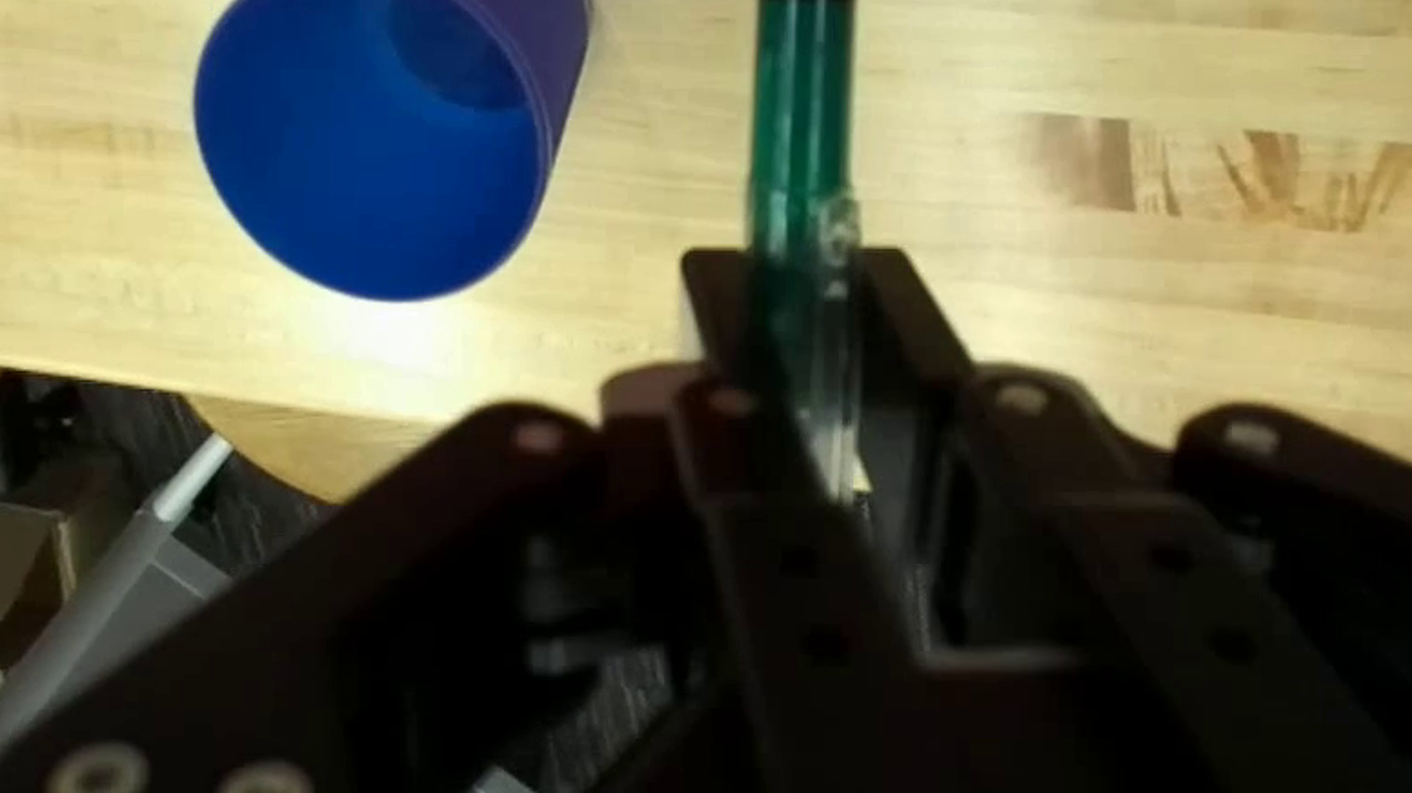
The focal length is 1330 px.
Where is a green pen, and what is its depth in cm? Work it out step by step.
Position in the image: (801, 193)
Endpoints: (760, 18), (852, 20)
Span in the image = √((852 − 760)² + (20 − 18)²) = 92 px
Real span ≈ 1.0 cm
Depth = focal length × real span / span in the image = 1330 × 1.0 / 92 = 14.5 cm
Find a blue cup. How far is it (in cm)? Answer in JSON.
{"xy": [388, 66], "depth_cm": 38.5}
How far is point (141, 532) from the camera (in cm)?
149.7
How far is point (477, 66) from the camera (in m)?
0.383
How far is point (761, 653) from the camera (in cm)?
8.6
